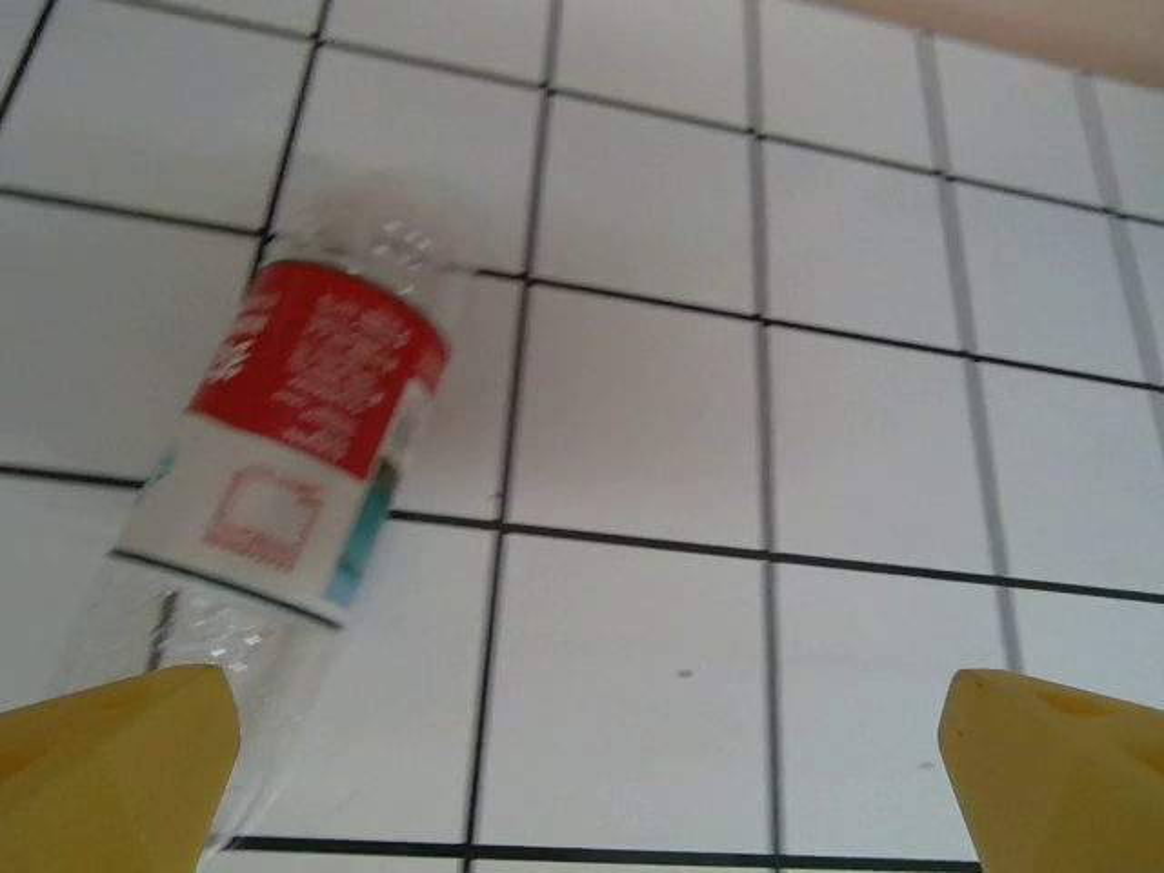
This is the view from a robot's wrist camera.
the red label at (321, 353) depth value ... 19.3 centimeters
grip width for the red label at (321, 353) ... 5.1 centimeters
